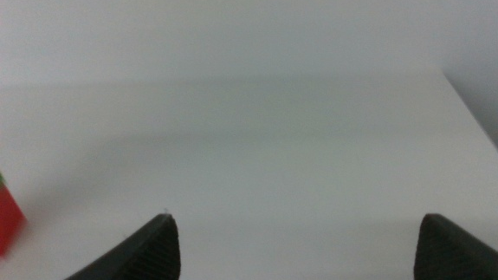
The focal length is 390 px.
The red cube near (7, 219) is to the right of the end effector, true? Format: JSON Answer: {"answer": false}
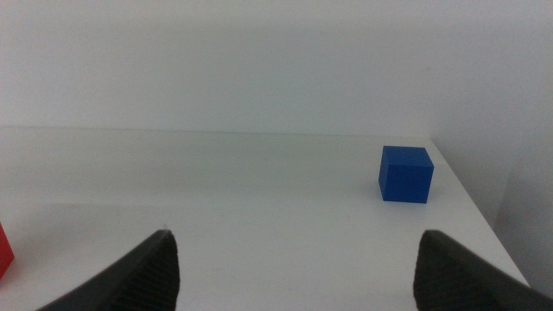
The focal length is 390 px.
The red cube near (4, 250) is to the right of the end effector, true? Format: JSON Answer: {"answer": false}
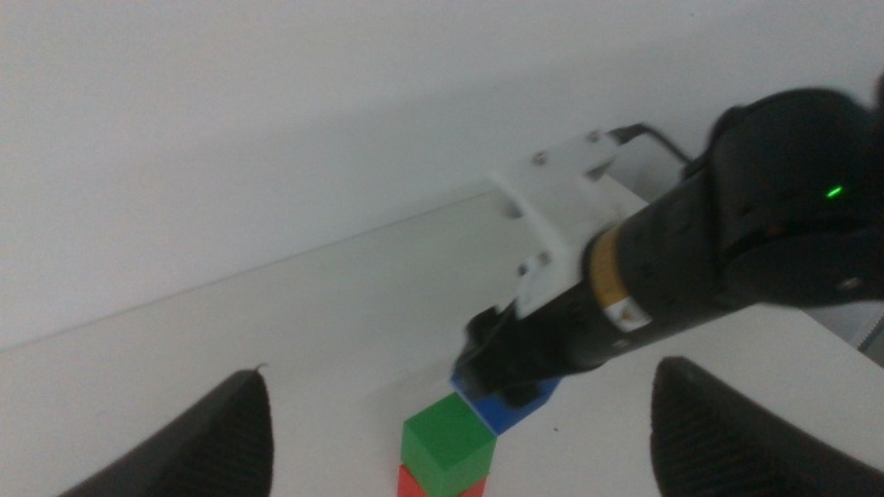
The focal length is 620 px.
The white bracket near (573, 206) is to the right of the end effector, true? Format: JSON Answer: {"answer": true}
